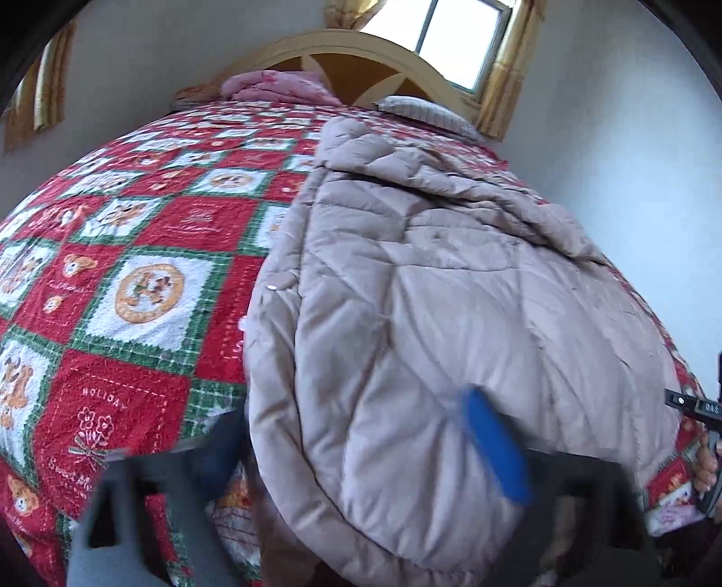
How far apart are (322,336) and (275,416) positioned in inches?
1.51

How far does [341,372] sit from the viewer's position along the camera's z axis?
0.342 feet

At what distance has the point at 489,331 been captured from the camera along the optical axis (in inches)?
5.30

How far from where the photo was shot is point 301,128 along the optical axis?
0.507 m

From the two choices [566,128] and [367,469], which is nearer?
[367,469]

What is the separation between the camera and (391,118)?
1216 millimetres

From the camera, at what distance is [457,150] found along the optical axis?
949 mm

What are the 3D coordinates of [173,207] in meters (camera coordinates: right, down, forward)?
(-0.171, -0.093, 0.198)

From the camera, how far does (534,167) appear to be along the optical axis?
1.741 metres

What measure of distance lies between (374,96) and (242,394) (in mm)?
1867

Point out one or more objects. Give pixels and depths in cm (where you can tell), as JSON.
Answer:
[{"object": "quilt", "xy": [135, 271], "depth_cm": 13.6}, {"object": "coat", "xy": [451, 293], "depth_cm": 15.2}, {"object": "headboard", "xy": [361, 49]}]

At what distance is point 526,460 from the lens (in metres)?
0.061

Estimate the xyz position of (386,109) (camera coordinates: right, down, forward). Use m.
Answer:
(0.129, -1.034, 1.165)

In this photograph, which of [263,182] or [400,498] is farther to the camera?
[263,182]

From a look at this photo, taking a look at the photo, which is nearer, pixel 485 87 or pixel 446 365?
pixel 446 365

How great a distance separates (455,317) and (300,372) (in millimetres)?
85

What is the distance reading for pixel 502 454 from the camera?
7.2 cm

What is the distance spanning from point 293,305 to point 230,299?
45 millimetres
